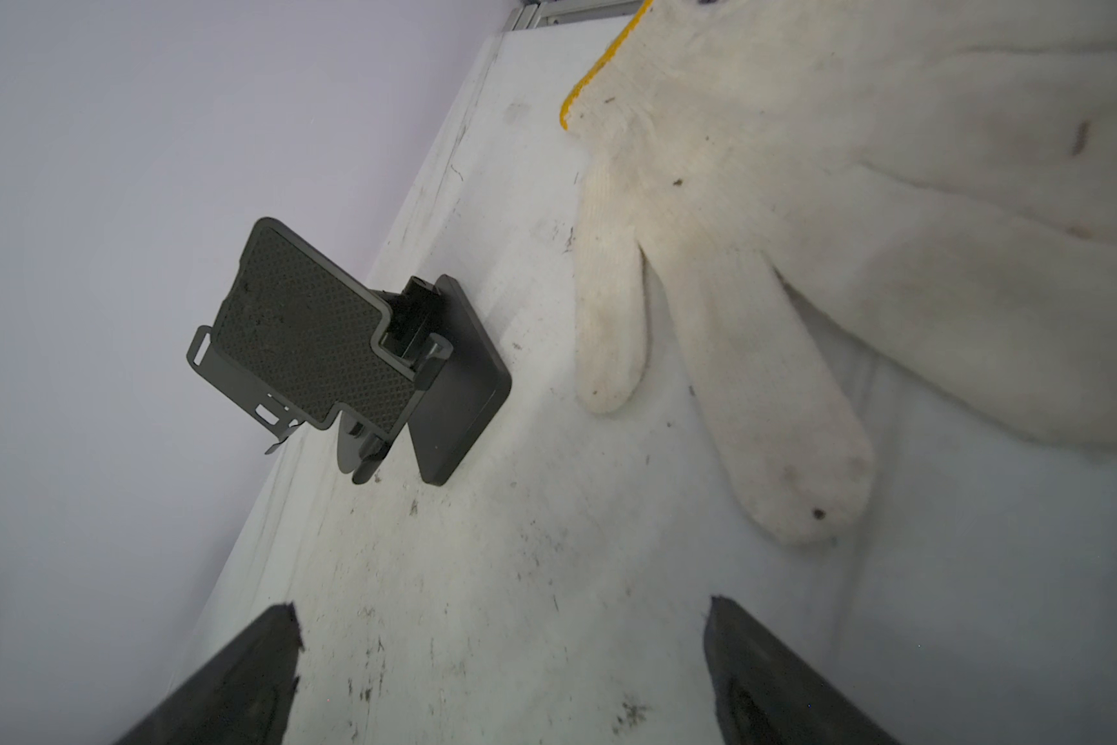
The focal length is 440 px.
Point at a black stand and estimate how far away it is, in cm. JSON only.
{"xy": [315, 347], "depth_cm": 19.4}
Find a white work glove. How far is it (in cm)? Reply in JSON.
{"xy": [883, 149], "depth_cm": 10.7}
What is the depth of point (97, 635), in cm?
58.4
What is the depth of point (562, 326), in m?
0.189
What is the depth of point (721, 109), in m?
0.146
